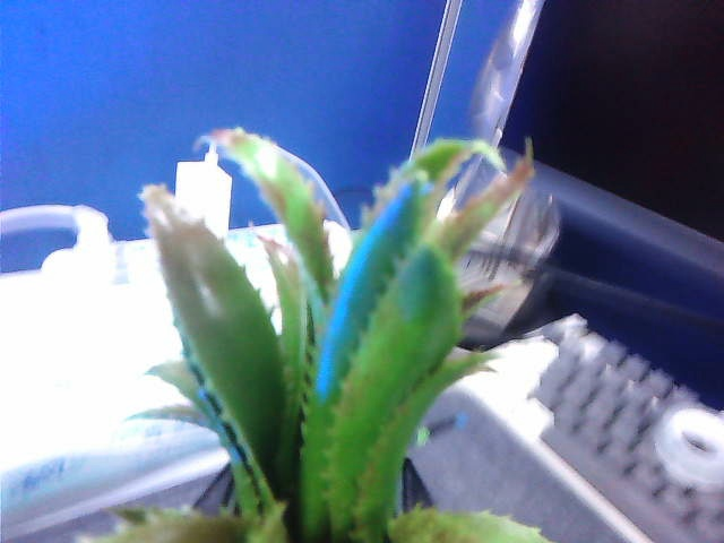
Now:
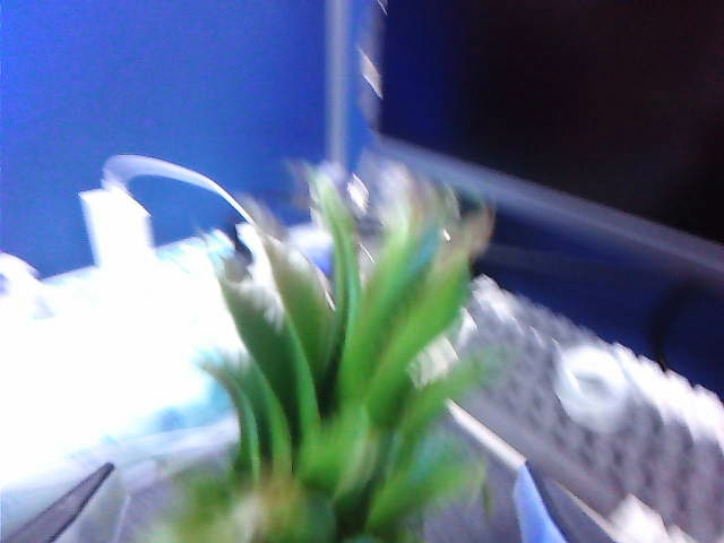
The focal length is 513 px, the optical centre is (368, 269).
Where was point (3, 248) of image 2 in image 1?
[88, 201]
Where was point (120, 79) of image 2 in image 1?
[231, 53]
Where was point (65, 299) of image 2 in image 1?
[141, 266]
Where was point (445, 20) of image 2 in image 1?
[615, 42]
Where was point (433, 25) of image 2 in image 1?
[600, 45]
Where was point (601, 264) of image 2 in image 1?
[704, 323]
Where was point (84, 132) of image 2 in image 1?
[186, 100]
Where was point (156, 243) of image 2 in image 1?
[230, 224]
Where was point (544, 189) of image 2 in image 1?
[701, 236]
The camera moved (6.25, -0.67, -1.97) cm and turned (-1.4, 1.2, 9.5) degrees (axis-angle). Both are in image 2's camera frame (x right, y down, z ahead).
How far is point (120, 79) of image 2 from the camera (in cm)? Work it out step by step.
In image 1: (231, 53)
Lens distortion: small
With the camera's turn undone = (231, 53) rotated by (1.4, -1.2, -9.5) degrees = (183, 64)
Shift in x = 183 - 120 = 63 px
Pixels from centre = 183 - 368 = -185 px
Depth = (focal length · move right - pixels from centre · move ahead) / shift = (513 · 6.25 - (-185) · (-1.97)) / 63 = (3206.25 - 364.45) / 63 = 2841.8 / 63 = 45.1 cm
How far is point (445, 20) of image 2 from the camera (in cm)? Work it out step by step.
In image 1: (615, 42)
Lens distortion: small
With the camera's turn undone = (615, 42) rotated by (1.4, -1.2, -9.5) degrees = (563, -8)
Shift in x = 563 - 445 = 118 px
Pixels from centre = 563 - 368 = 195 px
Depth = (focal length · move right - pixels from centre · move ahead) / shift = (513 · 6.25 - 195 · (-1.97)) / 118 = (3206.25 - (-384.15)) / 118 = 3590.4 / 118 = 30.4 cm
